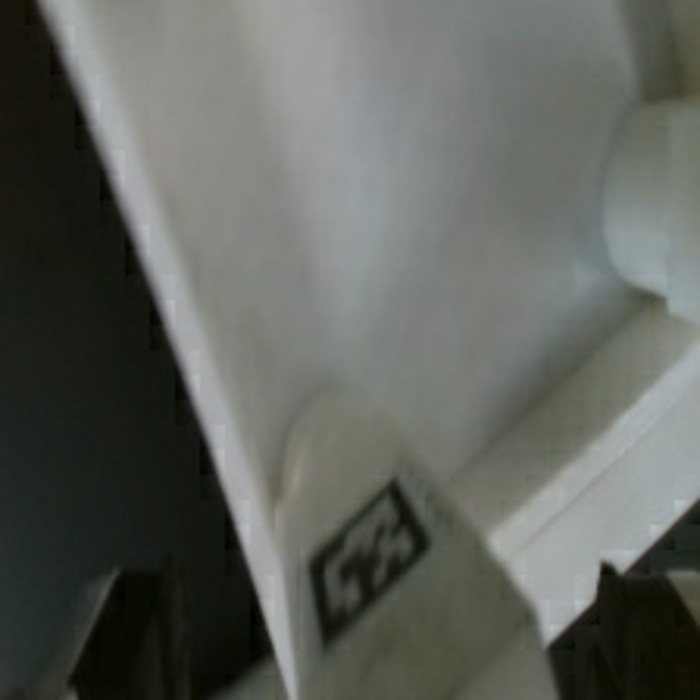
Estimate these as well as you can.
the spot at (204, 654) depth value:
6.0 in.
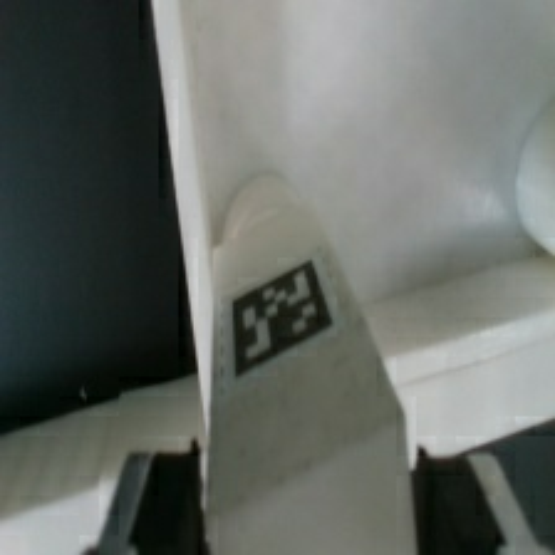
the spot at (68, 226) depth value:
5.4 in.
